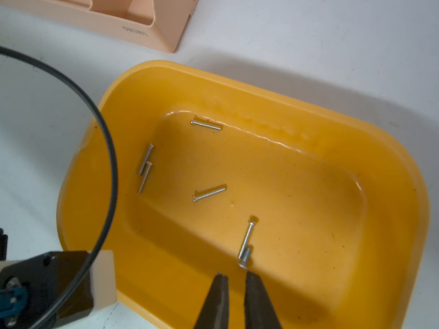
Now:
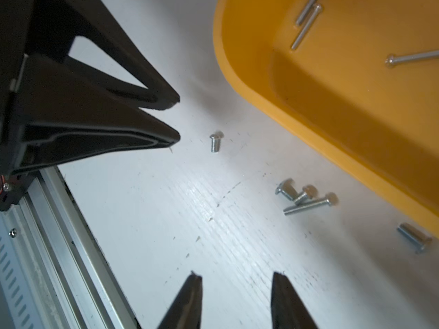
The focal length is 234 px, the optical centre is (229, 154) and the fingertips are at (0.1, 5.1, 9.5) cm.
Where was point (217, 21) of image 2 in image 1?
[58, 214]
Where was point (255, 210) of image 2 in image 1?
[132, 324]
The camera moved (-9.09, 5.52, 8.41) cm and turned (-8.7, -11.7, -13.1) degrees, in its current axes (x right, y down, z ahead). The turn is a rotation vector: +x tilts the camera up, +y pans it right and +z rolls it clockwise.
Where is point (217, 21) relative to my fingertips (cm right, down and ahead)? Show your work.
Same point in image 1: (58, 214)
Lens distortion: small, but non-square pixels can throw off triangulation
Depth by eye ≈ 12.5 cm
Right of the camera ≈ -0.7 cm
Down from the camera ≈ -6.6 cm
From the fingertips = (right, down, depth) − fingertips = (-0.7, -6.6, 12.5) − (0.1, 5.1, 9.5) = (-0.8, -11.7, 3.0) cm
Between the fingers? no
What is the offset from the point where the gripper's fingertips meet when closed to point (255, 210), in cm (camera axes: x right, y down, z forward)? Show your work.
Same point in image 1: (132, 324)
Lens distortion: small
Without the rotation = (132, 324) rotated by (8.7, 11.7, 13.1) degrees = (163, 249)
Disparity in x = 163 − 255 = -92 px
Pixels from centre = 163 − 229 = -66 px
Depth = (focal length × move right − pixels from centre × move ahead) ÷ disparity = (234 × (-9.09) − (-66) × 8.41) ÷ (-92) = (-2127.06 − (-555.06)) ÷ (-92) = -1572 ÷ (-92) = 17.1 cm
Right of the camera ≈ 1.9 cm
Down from the camera ≈ 3.8 cm
From the fingertips = (right, down, depth) − fingertips = (1.9, 3.8, 17.1) − (0.1, 5.1, 9.5) = (1.8, -1.3, 7.6) cm
Between the fingers? no
